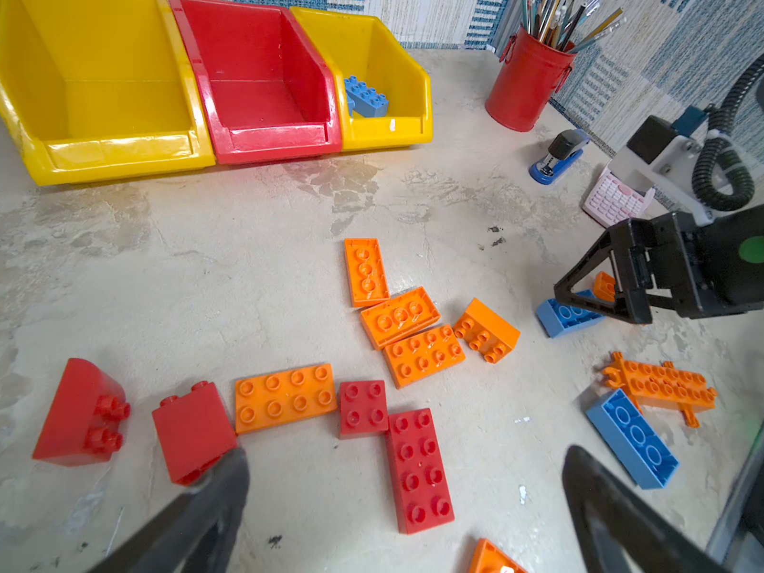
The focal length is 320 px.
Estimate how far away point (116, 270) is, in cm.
24.2
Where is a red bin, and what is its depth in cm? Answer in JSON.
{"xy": [535, 70], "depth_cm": 46.5}
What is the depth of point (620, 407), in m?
0.273
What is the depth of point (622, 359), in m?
0.306
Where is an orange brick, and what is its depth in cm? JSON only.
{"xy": [408, 313], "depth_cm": 27.8}
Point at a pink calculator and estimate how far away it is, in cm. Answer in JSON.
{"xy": [615, 201], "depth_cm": 47.0}
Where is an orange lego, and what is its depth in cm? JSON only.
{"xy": [287, 397], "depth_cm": 21.9}
